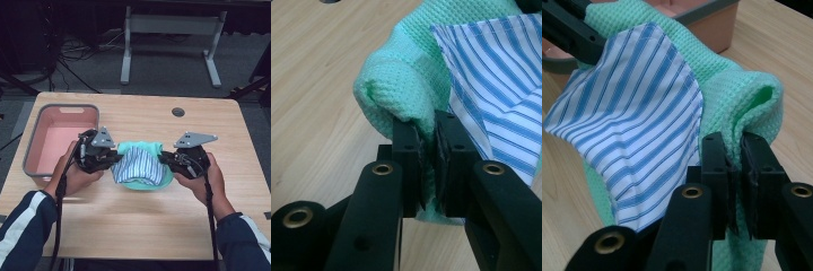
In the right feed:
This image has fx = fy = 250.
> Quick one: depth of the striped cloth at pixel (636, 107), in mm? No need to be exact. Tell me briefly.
150mm.
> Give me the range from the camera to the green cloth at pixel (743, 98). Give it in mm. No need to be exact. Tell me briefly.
Estimated at 97mm.
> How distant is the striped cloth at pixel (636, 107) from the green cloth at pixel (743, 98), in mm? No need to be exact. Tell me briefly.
Just about 73mm.
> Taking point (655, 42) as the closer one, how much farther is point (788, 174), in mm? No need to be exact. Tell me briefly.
102mm.
